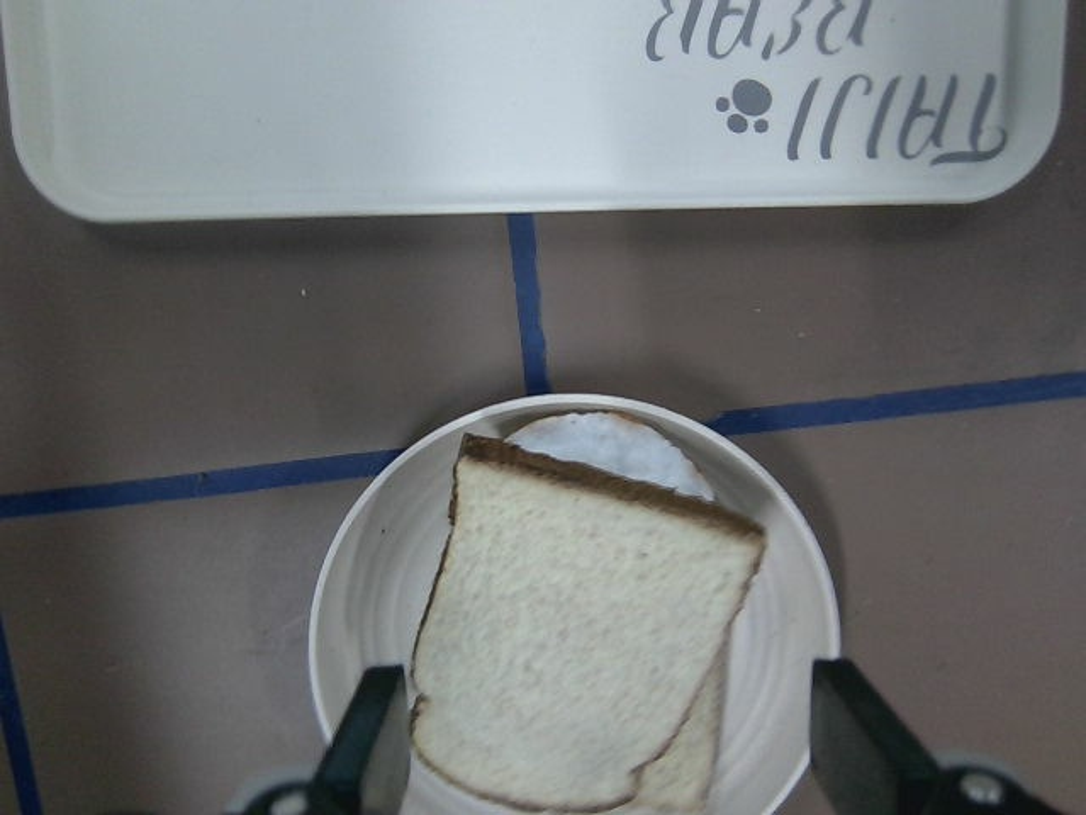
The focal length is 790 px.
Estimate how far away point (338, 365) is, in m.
0.312
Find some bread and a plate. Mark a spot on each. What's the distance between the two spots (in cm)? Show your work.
Bread: at (589, 590), depth ≈ 27.3 cm
Plate: at (379, 569), depth ≈ 31.3 cm
Offset in the image plane ≈ 8.1 cm
Depth offset = 31.3 − 27.3 = 4.0 cm
Straight-line distance = √(offset in the image plane² + depth offset²) = √(8.1² + 4.0²) = 9.0 cm
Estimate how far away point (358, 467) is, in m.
0.317
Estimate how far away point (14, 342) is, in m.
0.313
